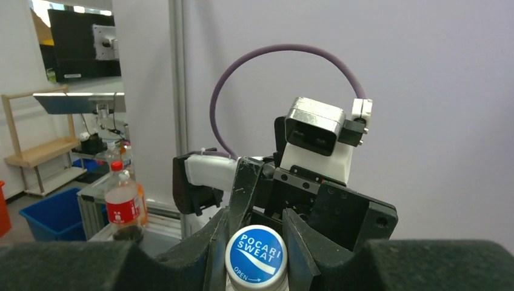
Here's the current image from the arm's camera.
Depth reading at the cap at (256, 253) (mm)?
114 mm

